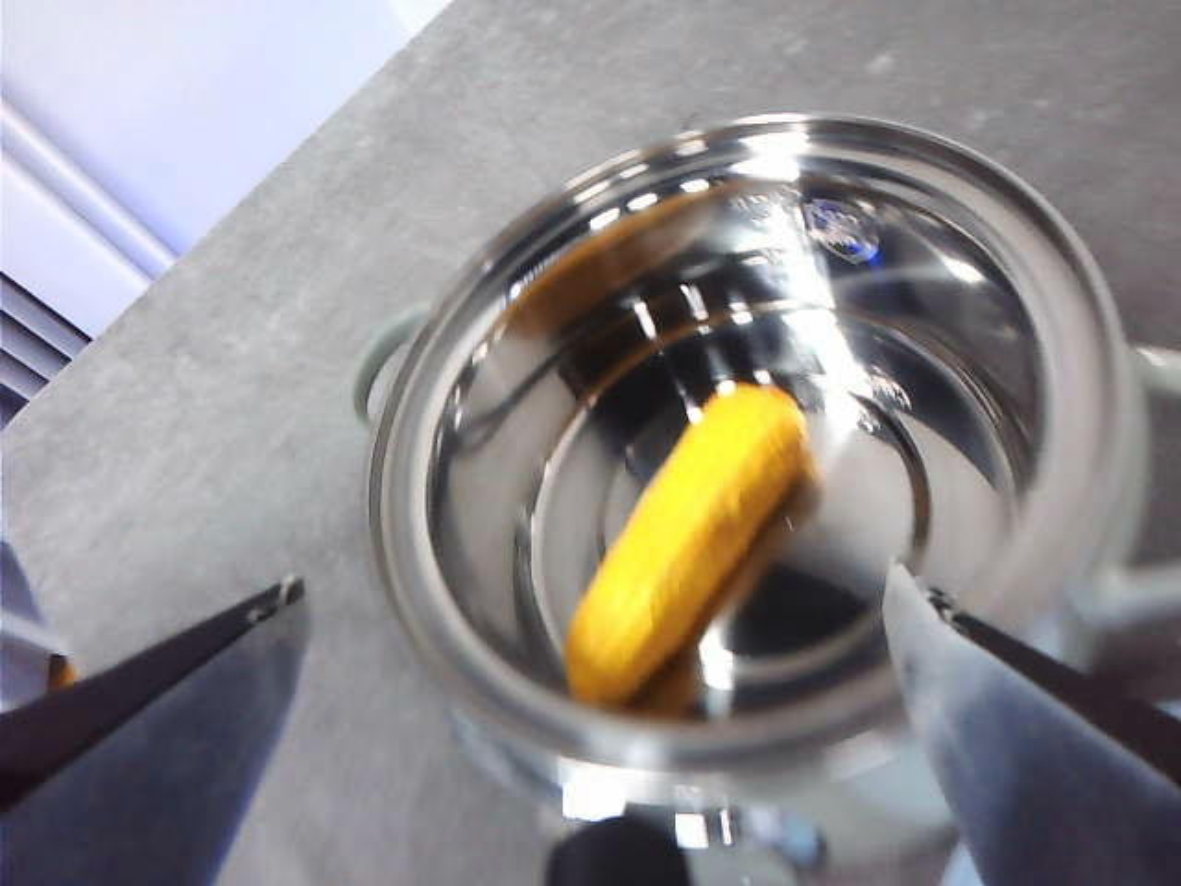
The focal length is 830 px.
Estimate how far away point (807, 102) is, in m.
0.518
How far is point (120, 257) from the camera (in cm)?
121.3
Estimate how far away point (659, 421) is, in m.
0.368
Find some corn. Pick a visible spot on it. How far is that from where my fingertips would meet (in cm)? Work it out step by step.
Where the fingertips would meet: at (604, 600), depth ≈ 13.4 cm
Corn: at (735, 462), depth ≈ 29.3 cm
Forward = object depth − fingertip depth = 29.3 − 13.4 = 15.9 cm
Right of the fingertips ≈ 4.6 cm
Down from the fingertips ≈ -1.8 cm
Distance = √(forward² + right² + down²) = √(15.9² + 4.6² + (-1.8)²) = 16.6 cm
